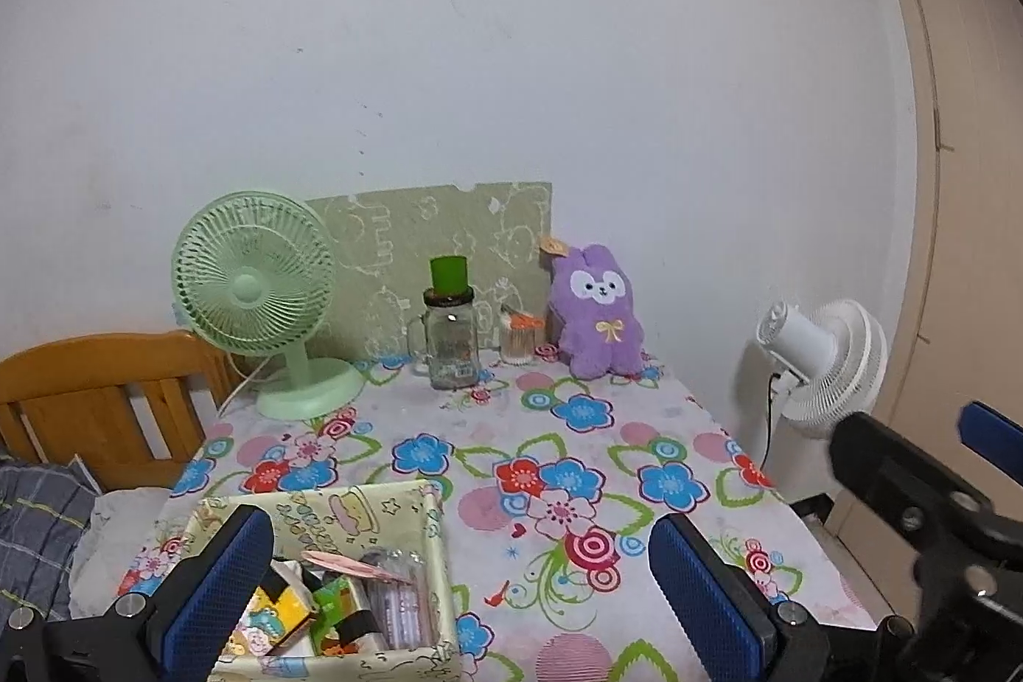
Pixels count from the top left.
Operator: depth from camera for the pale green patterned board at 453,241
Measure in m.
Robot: 0.708 m
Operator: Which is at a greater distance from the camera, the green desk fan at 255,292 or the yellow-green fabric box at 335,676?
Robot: the green desk fan
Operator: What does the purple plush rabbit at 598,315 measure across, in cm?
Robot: 13.3 cm
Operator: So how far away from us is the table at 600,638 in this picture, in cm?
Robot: 29.6 cm
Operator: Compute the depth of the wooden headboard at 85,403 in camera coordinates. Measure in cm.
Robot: 72.8 cm
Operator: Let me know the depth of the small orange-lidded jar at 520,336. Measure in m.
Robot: 0.701 m
